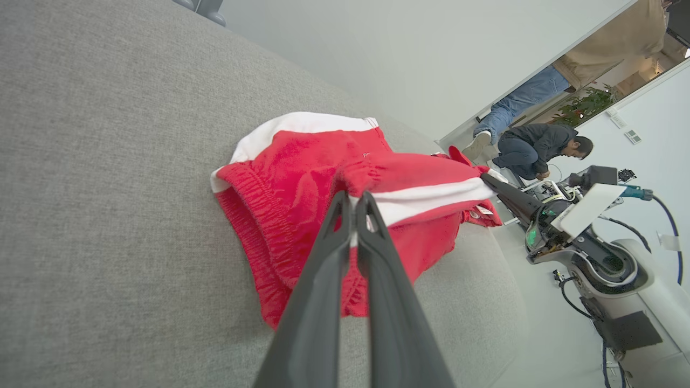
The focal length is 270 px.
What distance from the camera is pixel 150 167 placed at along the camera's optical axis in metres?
0.17

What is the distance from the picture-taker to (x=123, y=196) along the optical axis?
15.0cm

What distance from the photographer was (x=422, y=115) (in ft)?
3.20

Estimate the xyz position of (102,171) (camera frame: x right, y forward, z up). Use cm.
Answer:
(-14.2, 14.8, 0.8)

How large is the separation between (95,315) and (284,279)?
0.308ft

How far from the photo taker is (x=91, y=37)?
0.18 m

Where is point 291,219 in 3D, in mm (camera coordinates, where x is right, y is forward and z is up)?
(-37, 184, -24)

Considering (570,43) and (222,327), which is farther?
(570,43)

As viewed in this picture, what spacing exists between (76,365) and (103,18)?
0.816 feet

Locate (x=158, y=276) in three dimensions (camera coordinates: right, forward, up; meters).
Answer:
(-0.104, 0.143, -0.052)

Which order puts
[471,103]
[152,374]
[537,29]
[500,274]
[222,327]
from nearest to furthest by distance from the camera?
[152,374] < [222,327] < [500,274] < [537,29] < [471,103]

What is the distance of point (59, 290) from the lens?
114 mm

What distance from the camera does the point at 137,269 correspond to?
0.453 feet

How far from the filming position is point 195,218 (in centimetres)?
17.1

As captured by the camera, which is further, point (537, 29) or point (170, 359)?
point (537, 29)

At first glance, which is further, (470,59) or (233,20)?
(470,59)

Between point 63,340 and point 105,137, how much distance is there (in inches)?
4.48

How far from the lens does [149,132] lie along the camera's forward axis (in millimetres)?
178

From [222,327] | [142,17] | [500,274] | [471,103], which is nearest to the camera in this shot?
[222,327]

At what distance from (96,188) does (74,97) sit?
6.7 centimetres

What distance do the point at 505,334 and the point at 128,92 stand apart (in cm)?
56.0

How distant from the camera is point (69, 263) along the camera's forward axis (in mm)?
121

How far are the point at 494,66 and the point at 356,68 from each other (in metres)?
0.48
